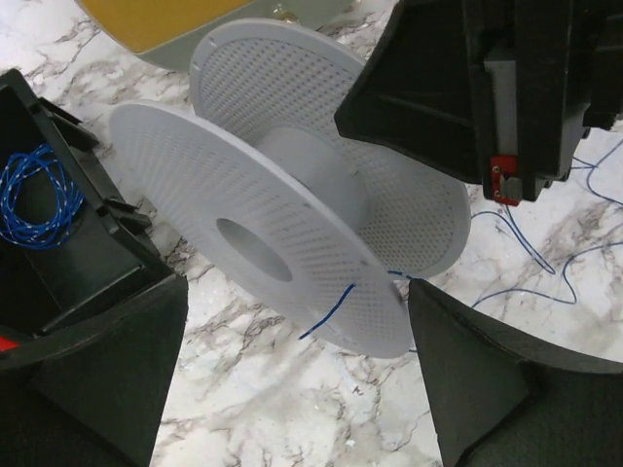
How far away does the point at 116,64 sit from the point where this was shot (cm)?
35.1 cm.
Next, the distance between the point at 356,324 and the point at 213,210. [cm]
9.6 cm.
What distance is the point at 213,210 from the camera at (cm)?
19.5 cm.
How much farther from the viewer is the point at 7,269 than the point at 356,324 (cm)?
10.6 cm.
